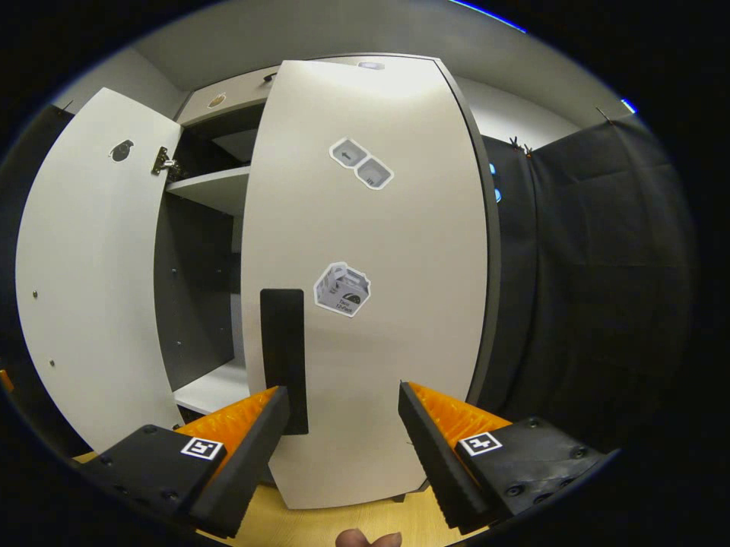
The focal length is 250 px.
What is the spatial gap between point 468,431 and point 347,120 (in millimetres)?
346

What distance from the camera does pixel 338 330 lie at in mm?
251

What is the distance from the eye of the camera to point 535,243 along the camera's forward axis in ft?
2.859

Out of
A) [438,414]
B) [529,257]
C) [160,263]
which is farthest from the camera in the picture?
[529,257]

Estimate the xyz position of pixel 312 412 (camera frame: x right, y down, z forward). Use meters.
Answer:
(-0.059, 0.196, 0.250)

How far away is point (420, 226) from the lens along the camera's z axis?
0.254 m

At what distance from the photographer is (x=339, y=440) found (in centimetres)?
25.5

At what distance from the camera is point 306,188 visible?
24.6 centimetres

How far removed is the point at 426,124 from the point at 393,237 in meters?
0.184

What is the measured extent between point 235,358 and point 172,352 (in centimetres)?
27.0

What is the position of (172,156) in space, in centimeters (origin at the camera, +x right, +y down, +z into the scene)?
(-32.7, -24.2, 27.9)

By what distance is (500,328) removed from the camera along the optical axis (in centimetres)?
87.2

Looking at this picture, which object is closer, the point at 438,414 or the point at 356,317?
the point at 438,414

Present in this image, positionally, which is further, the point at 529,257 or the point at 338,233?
the point at 529,257

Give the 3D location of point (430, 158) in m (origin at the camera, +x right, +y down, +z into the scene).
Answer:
(0.081, -0.155, 0.254)

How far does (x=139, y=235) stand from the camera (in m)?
0.244

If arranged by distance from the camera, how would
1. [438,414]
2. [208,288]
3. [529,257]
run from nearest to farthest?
[438,414], [208,288], [529,257]

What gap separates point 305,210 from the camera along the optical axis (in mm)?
246

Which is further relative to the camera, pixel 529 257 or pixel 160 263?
pixel 529 257

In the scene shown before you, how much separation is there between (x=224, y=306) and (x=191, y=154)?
420mm

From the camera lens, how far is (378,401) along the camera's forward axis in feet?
0.838

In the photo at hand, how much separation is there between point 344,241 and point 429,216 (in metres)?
0.097

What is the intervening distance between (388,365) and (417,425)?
0.523 ft
